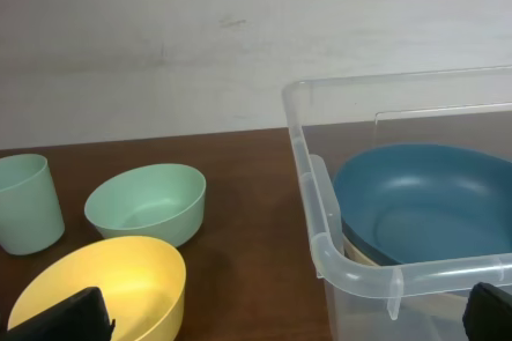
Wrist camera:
**Question:** Lateral shift needed to align the end effector with the blue bowl at (440, 202)?
**Answer:** right: 15 centimetres

**Question:** How far left/right must the TCP travel to sit in line with the yellow bowl at (132, 265)?
**Answer:** left: 13 centimetres

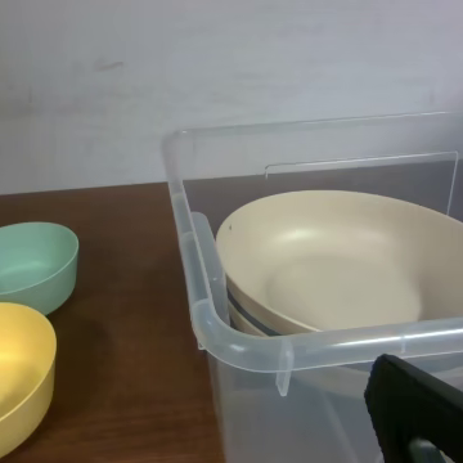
**Question:** Lateral shift needed to align the end effector with the teal bowl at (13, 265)?
**Answer:** left: 16 centimetres

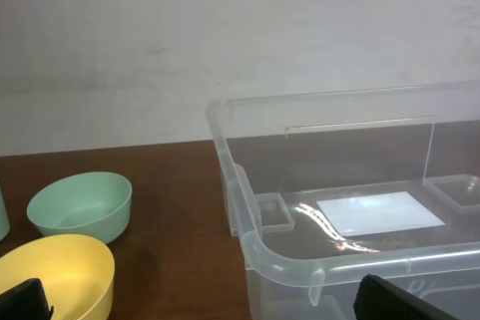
**Question:** Lateral shift needed to align the end effector with the yellow bowl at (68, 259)?
**Answer:** left: 13 centimetres

